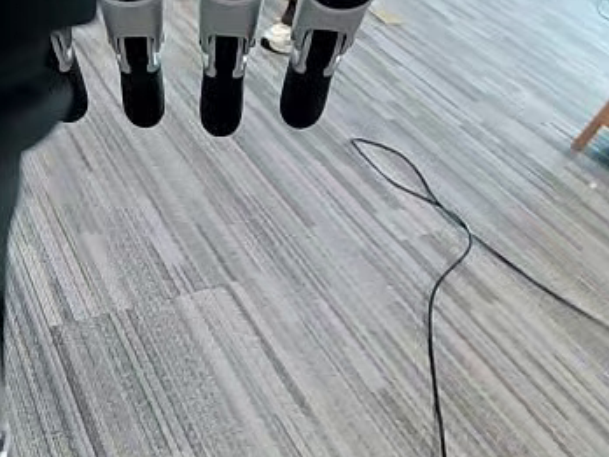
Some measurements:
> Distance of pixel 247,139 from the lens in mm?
1219
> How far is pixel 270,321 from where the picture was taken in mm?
902
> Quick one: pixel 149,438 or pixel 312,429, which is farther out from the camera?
pixel 312,429
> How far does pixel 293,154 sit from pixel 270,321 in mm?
465
